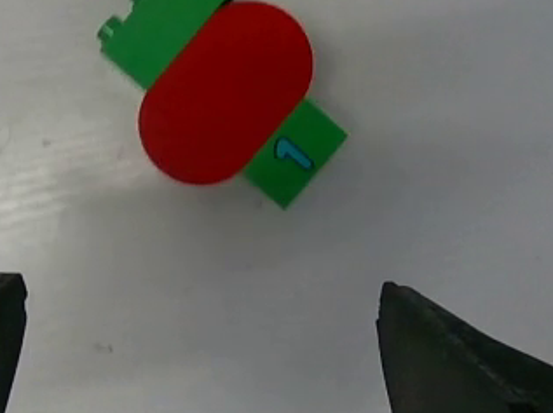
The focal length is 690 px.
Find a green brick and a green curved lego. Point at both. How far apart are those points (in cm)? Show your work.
Green brick: pixel (304, 143), depth ≈ 21.7 cm
Green curved lego: pixel (173, 6), depth ≈ 21.0 cm
Difference across the image ≈ 5.8 cm
Depth difference = 21.7 - 21.0 = 0.7 cm
Straight-line distance = √(difference across the image² + depth difference²) = √(5.8² + 0.7²) = 5.8 cm
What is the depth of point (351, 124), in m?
0.25
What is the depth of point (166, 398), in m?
0.25
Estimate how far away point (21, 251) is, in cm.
24.3
